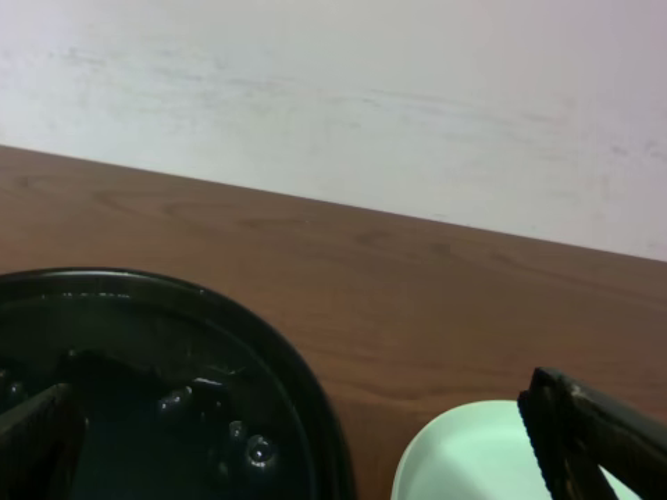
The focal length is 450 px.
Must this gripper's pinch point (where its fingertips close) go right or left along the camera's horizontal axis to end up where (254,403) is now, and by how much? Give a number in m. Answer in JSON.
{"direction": "left", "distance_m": 0.044}

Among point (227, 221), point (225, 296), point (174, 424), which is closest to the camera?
point (174, 424)

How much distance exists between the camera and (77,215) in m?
0.48

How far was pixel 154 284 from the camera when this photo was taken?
1.199ft

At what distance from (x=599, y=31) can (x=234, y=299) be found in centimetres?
47.4

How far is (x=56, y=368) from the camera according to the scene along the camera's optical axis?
29.2 centimetres

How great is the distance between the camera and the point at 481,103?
54.0 cm

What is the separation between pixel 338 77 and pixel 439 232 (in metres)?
0.23

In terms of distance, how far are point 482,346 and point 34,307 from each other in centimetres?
37.3

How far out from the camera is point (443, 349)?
39.5 cm

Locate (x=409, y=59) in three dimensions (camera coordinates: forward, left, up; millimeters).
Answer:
(521, -85, 218)

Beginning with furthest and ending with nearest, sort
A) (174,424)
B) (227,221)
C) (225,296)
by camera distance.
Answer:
(227,221), (225,296), (174,424)

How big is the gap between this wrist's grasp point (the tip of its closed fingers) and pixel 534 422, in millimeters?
50

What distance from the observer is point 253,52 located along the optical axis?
52.3cm

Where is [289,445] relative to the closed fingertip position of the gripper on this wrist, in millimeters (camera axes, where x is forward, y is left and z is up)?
(185, 18, -87)

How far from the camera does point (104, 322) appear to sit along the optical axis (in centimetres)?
33.5

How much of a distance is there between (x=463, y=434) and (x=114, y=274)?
0.947ft

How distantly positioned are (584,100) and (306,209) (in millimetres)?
345

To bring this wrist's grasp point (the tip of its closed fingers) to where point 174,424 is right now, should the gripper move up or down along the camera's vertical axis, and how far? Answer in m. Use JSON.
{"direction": "down", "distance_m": 0.076}

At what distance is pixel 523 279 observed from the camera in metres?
0.52

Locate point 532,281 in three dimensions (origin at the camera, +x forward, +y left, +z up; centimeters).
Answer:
(52.4, -22.1, -3.5)

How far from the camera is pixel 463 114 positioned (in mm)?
547

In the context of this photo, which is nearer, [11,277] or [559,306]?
[11,277]

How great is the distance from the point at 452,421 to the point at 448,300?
18.9cm

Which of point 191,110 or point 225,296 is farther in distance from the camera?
point 191,110

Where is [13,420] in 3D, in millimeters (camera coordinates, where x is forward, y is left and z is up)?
(71, 54, -29)

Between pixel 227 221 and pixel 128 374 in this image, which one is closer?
pixel 128 374
